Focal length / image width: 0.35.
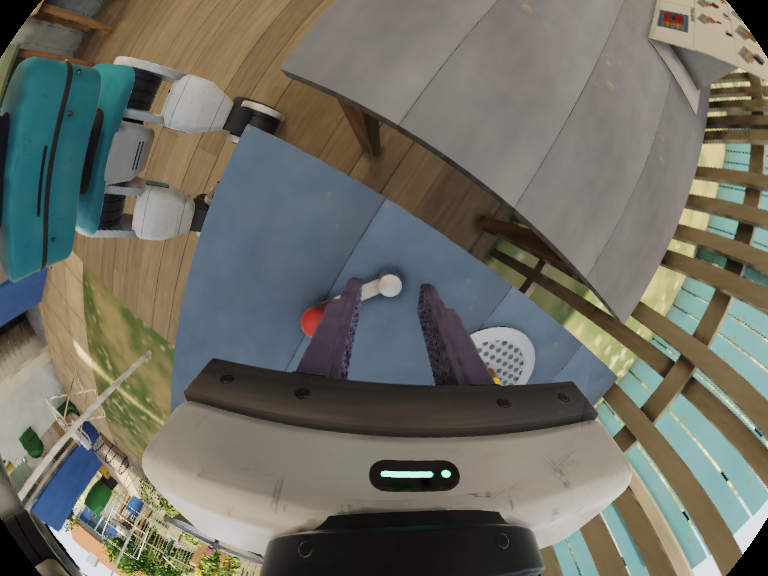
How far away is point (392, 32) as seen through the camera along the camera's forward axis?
20.7 cm

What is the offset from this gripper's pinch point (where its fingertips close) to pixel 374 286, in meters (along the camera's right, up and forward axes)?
(-0.014, 0.007, 0.036)

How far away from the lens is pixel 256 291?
9.84 inches

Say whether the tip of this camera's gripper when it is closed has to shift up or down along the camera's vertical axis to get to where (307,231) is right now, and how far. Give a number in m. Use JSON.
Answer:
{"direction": "up", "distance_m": 0.056}

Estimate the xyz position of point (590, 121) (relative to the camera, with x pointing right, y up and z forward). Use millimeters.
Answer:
(273, 220, 233)

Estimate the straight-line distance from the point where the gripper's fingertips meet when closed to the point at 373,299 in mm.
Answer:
48

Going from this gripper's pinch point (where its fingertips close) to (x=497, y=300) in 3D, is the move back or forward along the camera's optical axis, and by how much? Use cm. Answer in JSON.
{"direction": "forward", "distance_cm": 4.6}

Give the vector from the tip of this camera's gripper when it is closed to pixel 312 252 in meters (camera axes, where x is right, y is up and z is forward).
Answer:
(-0.070, 0.038, 0.029)

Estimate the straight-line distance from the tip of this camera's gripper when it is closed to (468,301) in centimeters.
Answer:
9.1

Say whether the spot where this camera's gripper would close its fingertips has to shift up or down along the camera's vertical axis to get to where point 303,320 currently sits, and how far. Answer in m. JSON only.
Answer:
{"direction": "down", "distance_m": 0.022}

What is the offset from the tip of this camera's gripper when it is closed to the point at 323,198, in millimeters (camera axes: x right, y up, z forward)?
(-57, 83, 12)

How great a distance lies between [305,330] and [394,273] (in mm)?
91

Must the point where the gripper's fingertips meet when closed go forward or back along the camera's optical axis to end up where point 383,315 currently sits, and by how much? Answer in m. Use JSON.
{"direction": "forward", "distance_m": 0.051}

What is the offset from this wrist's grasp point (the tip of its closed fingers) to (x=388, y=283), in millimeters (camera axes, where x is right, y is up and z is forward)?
(-1, 9, 21)

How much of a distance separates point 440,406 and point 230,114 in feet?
2.19

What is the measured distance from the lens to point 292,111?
0.85 meters

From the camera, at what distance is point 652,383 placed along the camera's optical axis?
1084mm

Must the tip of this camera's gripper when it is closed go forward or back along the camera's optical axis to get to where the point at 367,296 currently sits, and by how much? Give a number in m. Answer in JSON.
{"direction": "forward", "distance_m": 0.040}

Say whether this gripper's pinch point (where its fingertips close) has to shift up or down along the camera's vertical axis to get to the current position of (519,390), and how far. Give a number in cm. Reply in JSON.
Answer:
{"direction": "down", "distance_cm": 2.8}
